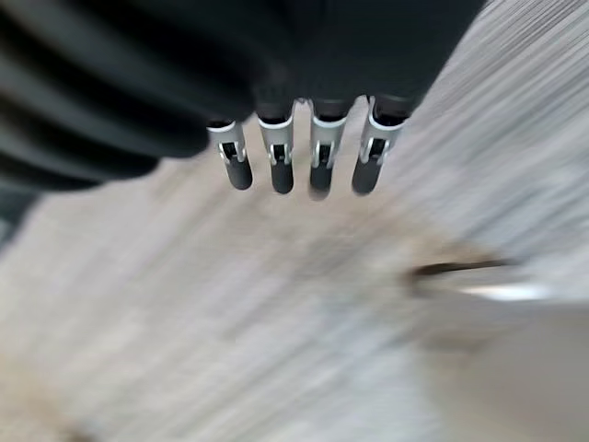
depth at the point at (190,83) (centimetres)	6.6
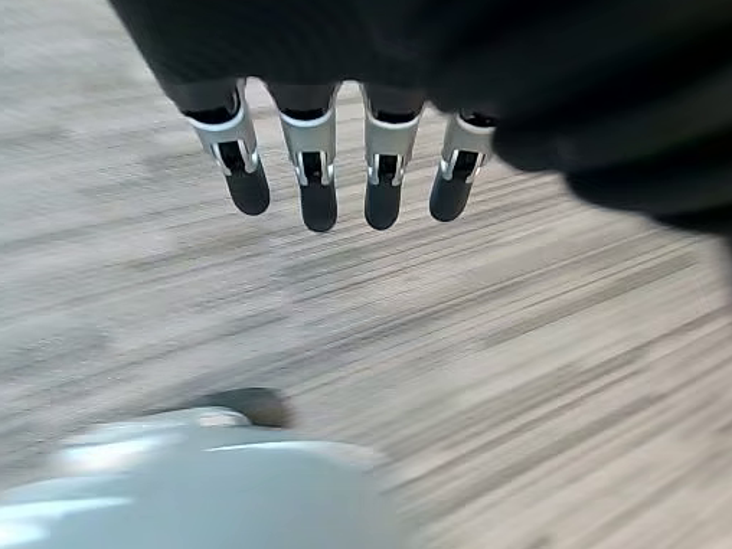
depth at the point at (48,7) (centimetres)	55.8
